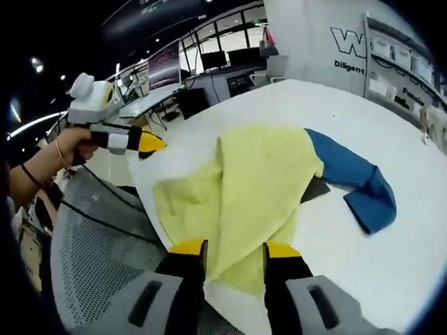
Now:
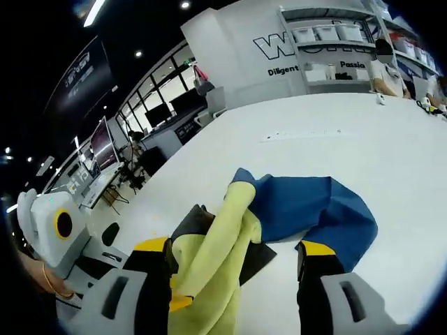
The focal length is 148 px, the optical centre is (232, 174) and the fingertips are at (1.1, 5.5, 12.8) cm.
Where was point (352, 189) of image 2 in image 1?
[388, 182]
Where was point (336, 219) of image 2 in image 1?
[375, 190]
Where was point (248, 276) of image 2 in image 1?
[307, 199]
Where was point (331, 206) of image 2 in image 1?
[374, 181]
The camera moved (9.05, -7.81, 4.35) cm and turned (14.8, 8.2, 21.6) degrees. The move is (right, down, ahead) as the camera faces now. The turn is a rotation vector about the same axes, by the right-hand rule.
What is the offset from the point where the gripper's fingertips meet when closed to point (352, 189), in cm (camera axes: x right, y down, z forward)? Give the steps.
Same point in image 1: (388, 182)
Lens distortion: too large to triangulate
Estimated depth ~ 19.7 cm
Right of the camera ~ 21.4 cm
Down from the camera ~ 2.7 cm
From the fingertips = (right, down, depth) - fingertips = (21.4, 2.7, 19.7) - (1.1, 5.5, 12.8) = (20.3, -2.8, 6.9) cm
Between the fingers? no
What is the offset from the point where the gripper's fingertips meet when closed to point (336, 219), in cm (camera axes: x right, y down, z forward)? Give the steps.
Same point in image 1: (375, 190)
Lens distortion: too large to triangulate
Estimated depth ~ 15.9 cm
Right of the camera ~ 14.3 cm
Down from the camera ~ 6.2 cm
From the fingertips = (right, down, depth) - fingertips = (14.3, 6.2, 15.9) - (1.1, 5.5, 12.8) = (13.2, 0.7, 3.1) cm
Between the fingers? no
